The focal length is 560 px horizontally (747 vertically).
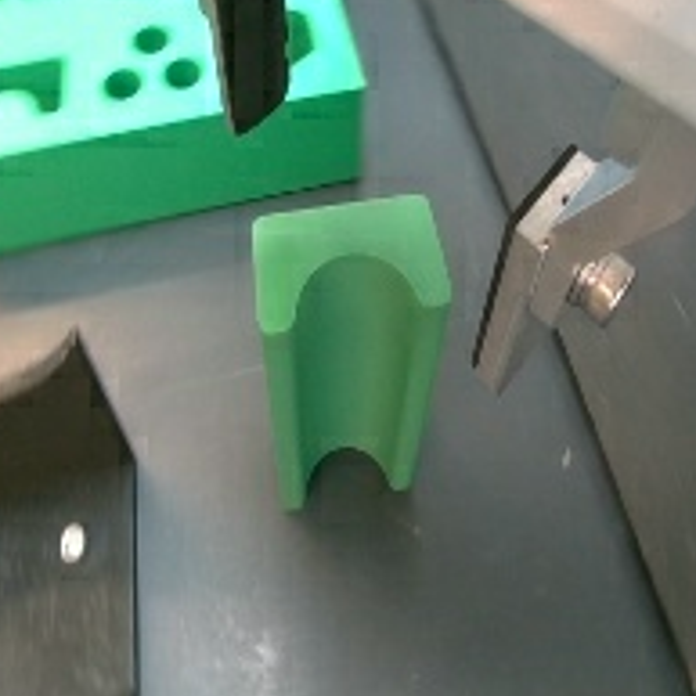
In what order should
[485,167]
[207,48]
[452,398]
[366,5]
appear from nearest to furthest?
[452,398], [207,48], [485,167], [366,5]

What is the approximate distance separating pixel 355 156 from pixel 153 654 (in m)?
0.21

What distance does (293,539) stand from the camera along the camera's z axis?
240 millimetres

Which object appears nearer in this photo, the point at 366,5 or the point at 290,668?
the point at 290,668

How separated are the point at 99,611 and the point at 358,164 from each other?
8.51 inches

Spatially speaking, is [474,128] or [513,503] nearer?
[513,503]

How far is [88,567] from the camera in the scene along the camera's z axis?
0.741 ft

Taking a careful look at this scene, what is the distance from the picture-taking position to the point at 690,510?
0.22 meters

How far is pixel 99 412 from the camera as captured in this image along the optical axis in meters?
0.22

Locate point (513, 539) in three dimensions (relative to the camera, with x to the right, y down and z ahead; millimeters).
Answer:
(71, 61, 243)

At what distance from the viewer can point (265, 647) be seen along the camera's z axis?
0.727 feet

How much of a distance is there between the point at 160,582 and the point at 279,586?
4.9cm

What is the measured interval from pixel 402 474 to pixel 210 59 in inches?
7.63

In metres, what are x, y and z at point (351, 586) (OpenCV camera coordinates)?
(0.001, 0.073, 0.233)

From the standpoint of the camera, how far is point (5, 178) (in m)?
0.27

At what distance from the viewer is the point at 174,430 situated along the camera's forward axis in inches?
10.26

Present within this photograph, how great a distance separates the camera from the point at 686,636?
0.22 metres

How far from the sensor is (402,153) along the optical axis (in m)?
0.34

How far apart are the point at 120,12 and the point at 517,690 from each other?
32.9 centimetres

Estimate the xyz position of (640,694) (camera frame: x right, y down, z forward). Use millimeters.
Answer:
(111, 99, 218)

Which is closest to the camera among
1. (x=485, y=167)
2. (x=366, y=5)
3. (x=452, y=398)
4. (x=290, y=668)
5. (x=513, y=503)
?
(x=290, y=668)

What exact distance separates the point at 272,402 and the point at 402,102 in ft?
0.75

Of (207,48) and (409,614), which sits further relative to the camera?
(207,48)
